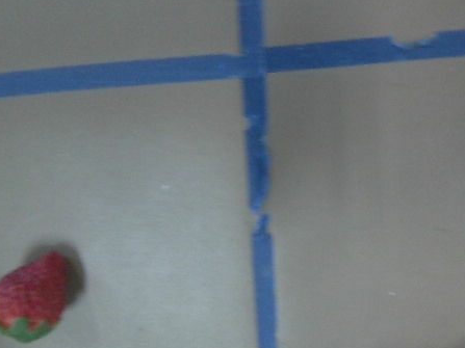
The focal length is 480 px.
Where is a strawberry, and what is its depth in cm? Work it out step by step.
Position in the image: (28, 298)
Edges: (17, 269), (48, 330)
Span in the image = √((48 - 17)² + (330 - 269)²) = 68 px
True span ≈ 3.0 cm
Depth = focal length · true span / span in the image = 480 · 3.0 / 68 = 21.2 cm
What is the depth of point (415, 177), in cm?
19.9
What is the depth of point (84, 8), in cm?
19.0
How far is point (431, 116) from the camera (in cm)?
19.2
